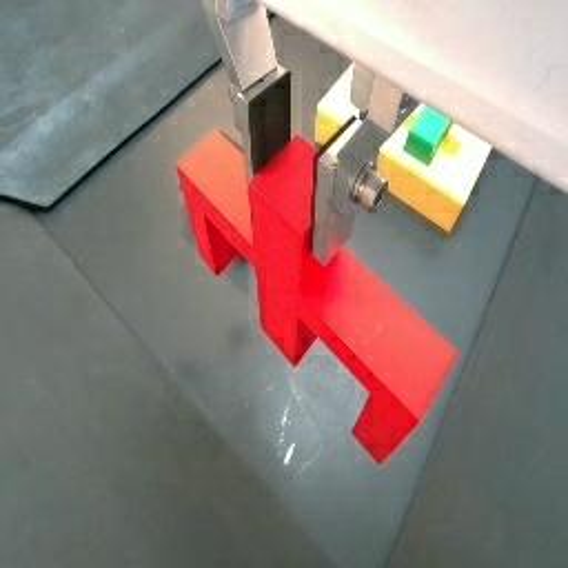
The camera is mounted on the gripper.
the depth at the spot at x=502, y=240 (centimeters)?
48.5 centimeters.
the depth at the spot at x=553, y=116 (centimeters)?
5.3 centimeters.
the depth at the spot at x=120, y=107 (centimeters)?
54.6 centimeters.
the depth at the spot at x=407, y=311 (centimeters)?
15.0 centimeters.
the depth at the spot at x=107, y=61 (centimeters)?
53.5 centimeters.
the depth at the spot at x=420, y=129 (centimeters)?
45.3 centimeters.
